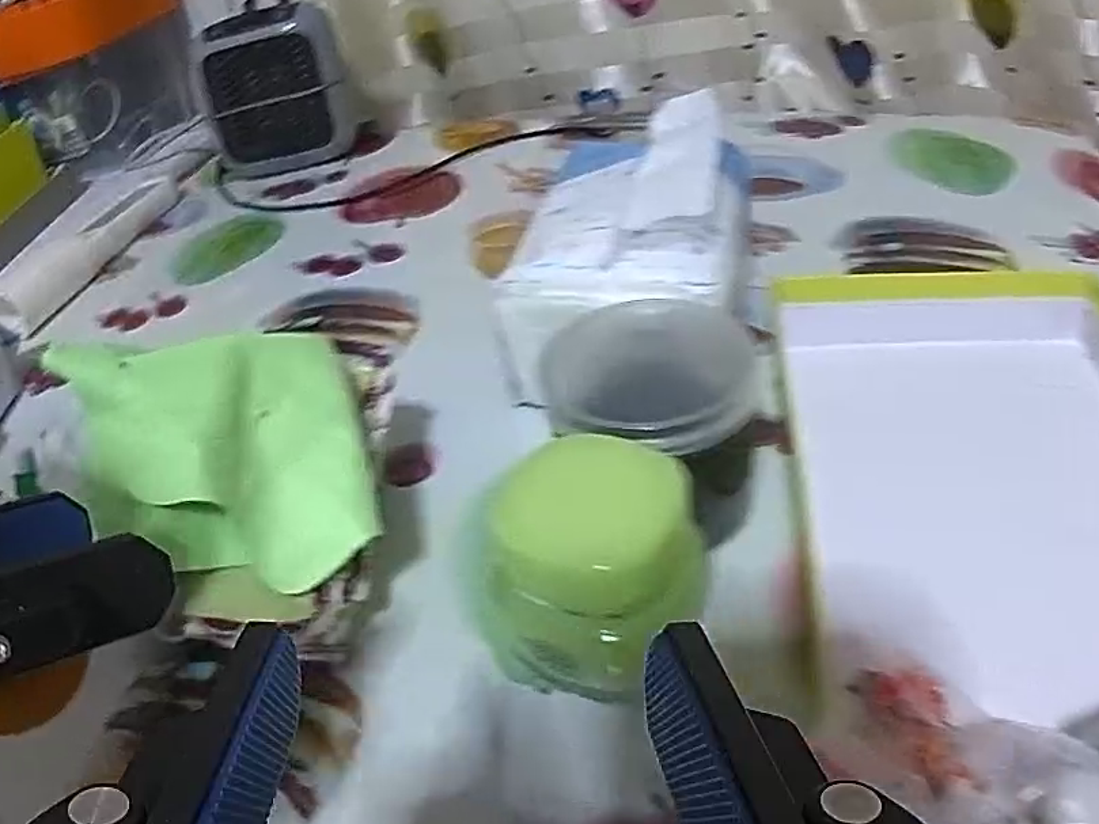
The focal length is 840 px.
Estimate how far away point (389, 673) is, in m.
0.253
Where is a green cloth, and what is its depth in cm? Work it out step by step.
Location: (224, 450)
Edges: (86, 474), (368, 457)
Span in pixels = √((368 − 86)² + (474 − 457)²) = 283 px
True span ≈ 8.9 cm
Depth = focal length × true span / span in pixels = 840 × 8.9 / 283 = 26.4 cm
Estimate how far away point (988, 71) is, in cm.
56.4
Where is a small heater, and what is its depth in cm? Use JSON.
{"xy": [269, 64], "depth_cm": 58.3}
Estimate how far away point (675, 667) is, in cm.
10.5
